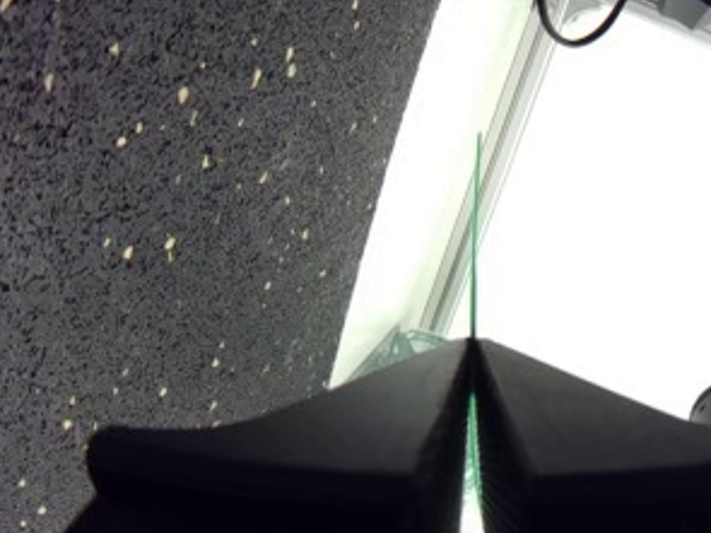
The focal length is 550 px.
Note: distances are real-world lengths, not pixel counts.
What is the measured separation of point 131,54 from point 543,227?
2.201 feet

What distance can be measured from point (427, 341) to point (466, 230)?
17.6 cm

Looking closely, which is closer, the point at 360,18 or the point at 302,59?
the point at 302,59

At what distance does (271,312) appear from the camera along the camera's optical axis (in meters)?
0.309

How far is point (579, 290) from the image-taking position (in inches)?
28.94

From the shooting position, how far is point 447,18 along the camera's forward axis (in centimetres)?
36.4

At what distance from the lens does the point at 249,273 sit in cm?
26.6

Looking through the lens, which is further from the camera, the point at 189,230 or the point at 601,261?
the point at 601,261

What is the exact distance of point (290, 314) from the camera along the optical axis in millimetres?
333

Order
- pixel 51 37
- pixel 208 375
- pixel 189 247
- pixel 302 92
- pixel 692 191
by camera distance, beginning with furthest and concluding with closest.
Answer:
pixel 692 191 → pixel 208 375 → pixel 302 92 → pixel 189 247 → pixel 51 37

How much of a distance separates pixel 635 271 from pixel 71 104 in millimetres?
723

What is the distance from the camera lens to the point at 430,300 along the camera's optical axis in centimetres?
80.5

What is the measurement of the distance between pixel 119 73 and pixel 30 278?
6.5 centimetres

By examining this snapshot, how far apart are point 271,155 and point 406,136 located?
0.642 ft

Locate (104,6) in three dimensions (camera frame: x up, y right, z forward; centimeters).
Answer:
(6.5, -7.1, 12.4)

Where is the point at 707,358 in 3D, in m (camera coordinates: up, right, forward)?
(-0.149, 0.503, 0.675)

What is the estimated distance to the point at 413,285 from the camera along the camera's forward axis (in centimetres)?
67.5

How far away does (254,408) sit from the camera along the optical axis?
343 mm

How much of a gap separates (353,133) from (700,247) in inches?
22.39

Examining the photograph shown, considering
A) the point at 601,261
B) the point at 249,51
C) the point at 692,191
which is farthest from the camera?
the point at 601,261

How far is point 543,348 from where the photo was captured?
0.794 metres

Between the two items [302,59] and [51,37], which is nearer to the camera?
[51,37]

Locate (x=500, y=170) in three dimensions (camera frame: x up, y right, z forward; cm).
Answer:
(12.5, 18.7, 68.7)
